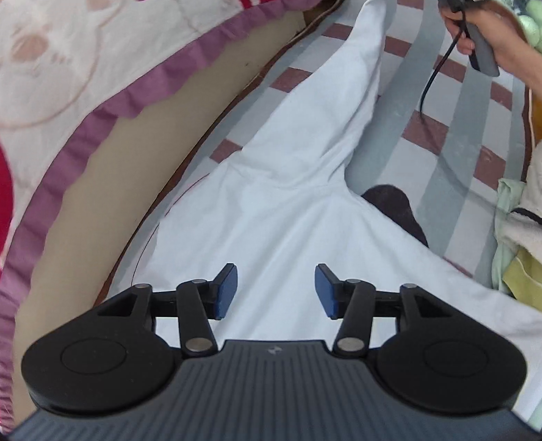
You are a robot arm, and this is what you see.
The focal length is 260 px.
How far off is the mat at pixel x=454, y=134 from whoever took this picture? 33 centimetres.
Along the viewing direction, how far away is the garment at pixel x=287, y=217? 35 centimetres.
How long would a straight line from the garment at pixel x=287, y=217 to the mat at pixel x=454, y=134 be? 31 centimetres.
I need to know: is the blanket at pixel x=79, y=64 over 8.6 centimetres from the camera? Yes.
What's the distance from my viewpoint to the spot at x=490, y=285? 25 centimetres.
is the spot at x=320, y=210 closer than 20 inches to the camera Yes.
